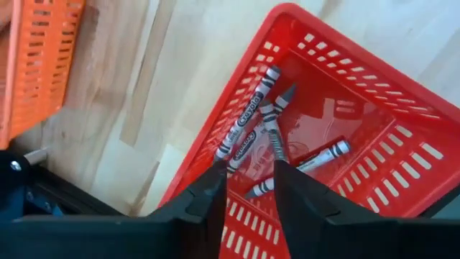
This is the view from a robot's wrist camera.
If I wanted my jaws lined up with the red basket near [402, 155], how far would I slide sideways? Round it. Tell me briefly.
About 9cm right.
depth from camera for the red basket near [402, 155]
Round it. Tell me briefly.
Depth: 13cm.
